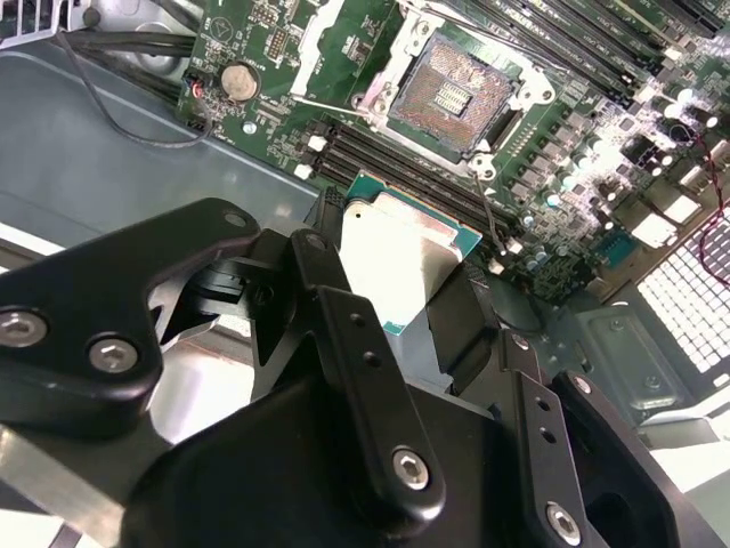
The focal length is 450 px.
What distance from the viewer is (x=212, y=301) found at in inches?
4.17

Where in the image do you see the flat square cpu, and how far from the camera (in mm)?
(399,244), 146 mm

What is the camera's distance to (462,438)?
0.085 metres

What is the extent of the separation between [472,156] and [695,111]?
0.131 m

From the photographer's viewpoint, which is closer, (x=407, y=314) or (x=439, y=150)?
(x=407, y=314)

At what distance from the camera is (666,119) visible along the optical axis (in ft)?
0.873

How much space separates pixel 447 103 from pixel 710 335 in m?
0.190

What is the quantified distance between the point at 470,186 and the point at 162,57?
0.206 m

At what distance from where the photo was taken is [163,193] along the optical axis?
8.73 inches

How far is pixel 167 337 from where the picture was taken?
101mm

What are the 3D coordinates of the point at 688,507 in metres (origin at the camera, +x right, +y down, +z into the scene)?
(0.065, 0.047, 0.089)

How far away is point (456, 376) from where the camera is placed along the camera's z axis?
0.132 metres

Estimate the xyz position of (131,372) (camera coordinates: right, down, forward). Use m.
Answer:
(-0.032, 0.014, 0.062)

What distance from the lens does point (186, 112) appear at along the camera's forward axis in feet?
0.893

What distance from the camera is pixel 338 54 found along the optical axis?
25.2 cm

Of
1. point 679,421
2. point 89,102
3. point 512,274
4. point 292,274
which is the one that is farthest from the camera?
point 512,274

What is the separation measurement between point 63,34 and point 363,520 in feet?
0.956

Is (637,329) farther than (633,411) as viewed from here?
Yes
